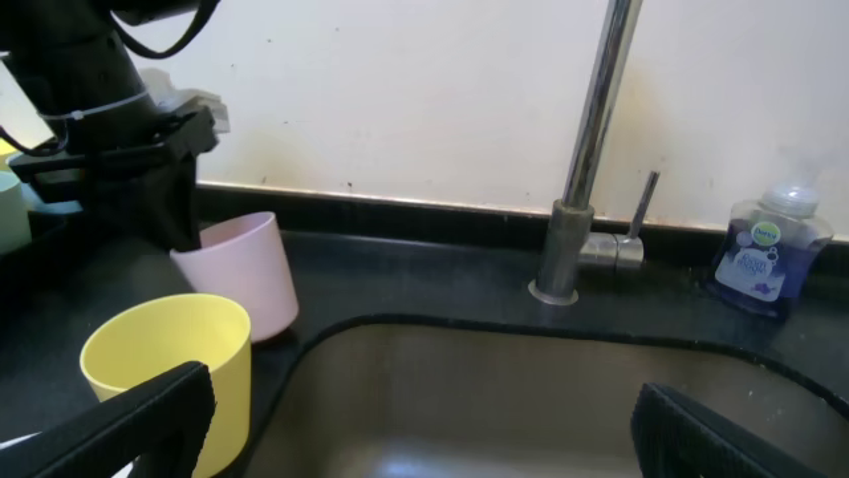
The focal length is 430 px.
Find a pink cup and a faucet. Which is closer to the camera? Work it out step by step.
Pink cup: at (239, 271), depth ≈ 28.4 cm
Faucet: at (583, 158), depth ≈ 34.7 cm
Depths: 28.4 < 34.7
Answer: pink cup
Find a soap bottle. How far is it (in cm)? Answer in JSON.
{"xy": [767, 252], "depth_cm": 38.2}
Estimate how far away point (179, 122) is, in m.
0.261
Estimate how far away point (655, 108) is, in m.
0.418
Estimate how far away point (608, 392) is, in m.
0.373
